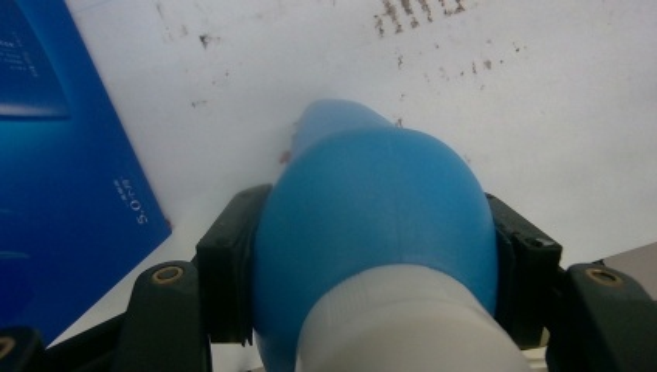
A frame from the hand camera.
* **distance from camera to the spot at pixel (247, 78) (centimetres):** 23
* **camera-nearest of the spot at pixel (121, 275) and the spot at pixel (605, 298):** spot at pixel (605, 298)
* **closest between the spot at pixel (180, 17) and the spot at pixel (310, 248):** spot at pixel (310, 248)
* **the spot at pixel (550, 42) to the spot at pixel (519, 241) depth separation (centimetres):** 16
